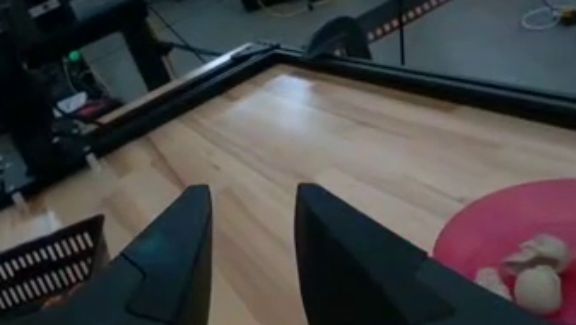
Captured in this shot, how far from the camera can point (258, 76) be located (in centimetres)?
82.3

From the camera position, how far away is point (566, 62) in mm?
2297

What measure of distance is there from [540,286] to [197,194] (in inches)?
9.91

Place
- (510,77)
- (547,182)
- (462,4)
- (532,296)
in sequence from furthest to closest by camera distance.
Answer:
(462,4) → (510,77) → (547,182) → (532,296)

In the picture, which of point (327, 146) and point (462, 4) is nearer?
point (327, 146)

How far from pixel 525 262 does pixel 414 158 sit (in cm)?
17.8

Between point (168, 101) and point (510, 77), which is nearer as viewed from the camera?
point (168, 101)

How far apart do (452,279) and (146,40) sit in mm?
1302

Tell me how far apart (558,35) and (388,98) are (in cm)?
224.0

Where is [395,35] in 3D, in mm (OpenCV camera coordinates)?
(590, -717, 3184)

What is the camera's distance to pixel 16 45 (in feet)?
1.73

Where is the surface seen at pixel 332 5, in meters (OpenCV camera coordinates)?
(0.304, -1.103, 3.920)

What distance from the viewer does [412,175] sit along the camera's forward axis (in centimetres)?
46.2

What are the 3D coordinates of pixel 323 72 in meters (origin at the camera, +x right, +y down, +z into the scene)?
(0.045, -0.119, 0.739)

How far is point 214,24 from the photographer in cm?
426.5

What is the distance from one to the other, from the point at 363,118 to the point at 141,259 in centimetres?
52.2

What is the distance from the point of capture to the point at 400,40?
2.82 m

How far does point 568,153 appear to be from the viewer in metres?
0.43

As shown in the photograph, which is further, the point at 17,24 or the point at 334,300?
the point at 17,24

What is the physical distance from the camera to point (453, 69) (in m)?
2.58

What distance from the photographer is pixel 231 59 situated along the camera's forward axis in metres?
0.87

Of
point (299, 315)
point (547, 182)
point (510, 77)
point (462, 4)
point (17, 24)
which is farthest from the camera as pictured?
point (462, 4)

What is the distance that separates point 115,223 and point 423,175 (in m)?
0.30
